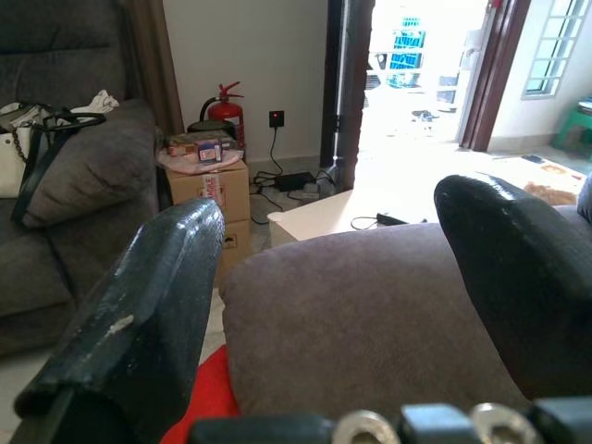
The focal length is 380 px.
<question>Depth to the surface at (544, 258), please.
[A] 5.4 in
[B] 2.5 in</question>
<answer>B</answer>
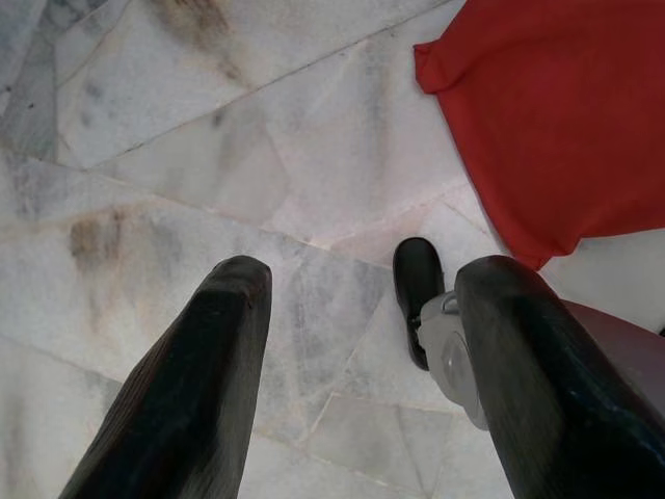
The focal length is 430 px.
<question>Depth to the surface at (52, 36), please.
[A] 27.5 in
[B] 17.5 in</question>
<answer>A</answer>
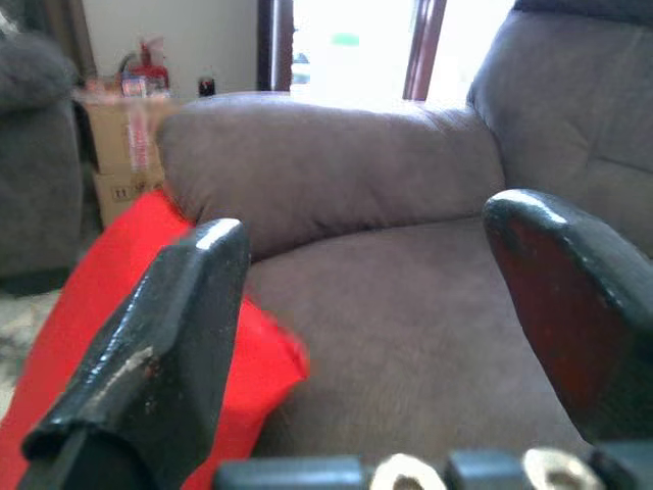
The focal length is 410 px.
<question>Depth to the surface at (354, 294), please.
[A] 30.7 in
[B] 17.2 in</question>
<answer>B</answer>
